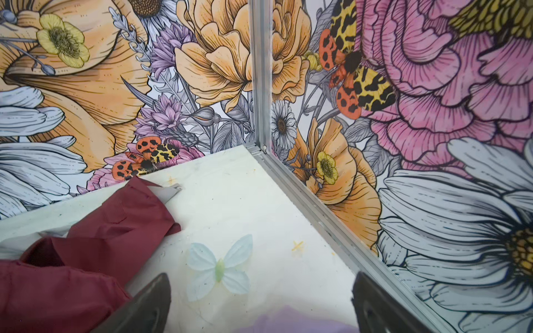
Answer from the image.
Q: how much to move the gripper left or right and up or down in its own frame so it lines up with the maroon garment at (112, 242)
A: left: 228 millimeters, then down: 127 millimeters
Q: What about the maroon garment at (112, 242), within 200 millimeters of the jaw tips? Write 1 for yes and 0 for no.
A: 0
